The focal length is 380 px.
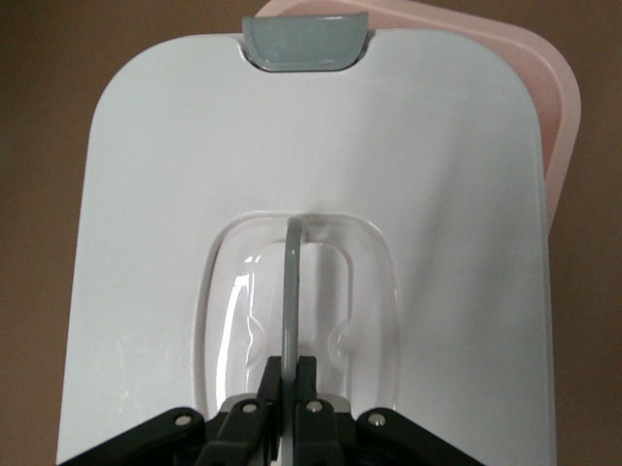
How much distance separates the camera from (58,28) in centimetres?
35.1

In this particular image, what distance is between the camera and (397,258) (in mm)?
194

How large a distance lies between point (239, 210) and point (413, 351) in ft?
0.381

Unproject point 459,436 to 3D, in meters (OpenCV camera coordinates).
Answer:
(0.068, 0.094, 0.175)

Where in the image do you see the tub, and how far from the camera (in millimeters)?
(561, 107), 271 millimeters

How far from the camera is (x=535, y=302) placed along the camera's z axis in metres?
0.181

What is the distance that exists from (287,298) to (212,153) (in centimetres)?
9.4

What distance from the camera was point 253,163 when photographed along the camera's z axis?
0.668 ft

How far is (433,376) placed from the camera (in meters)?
0.185

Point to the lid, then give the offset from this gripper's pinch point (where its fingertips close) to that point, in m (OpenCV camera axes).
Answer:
(175, 194), offset (-0.064, -0.085, 0.037)

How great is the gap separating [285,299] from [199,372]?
7.0 cm

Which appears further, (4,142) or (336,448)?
(4,142)

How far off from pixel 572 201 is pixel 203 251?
0.290 m

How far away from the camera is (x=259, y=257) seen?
0.664 feet

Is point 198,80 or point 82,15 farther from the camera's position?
point 82,15

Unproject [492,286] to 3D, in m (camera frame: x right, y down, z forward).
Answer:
(0.088, 0.025, 0.186)

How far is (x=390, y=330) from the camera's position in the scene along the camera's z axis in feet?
0.627

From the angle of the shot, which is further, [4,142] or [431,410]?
[4,142]

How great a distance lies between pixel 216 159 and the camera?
0.204 m
